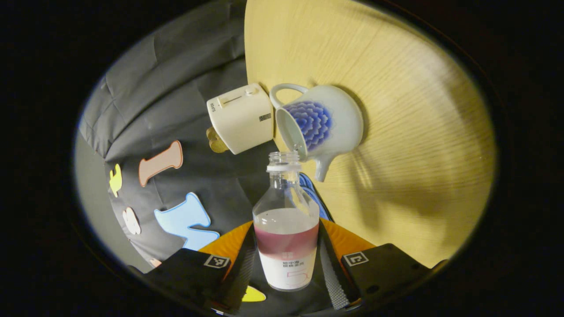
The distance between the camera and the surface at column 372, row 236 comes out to 7 inches.
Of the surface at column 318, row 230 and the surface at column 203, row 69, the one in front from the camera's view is the surface at column 318, row 230.
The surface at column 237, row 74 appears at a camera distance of 18 inches.
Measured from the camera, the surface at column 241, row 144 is 16 inches away.
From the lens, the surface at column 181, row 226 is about 16 inches away.
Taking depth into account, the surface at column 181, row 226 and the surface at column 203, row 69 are 29 inches apart.
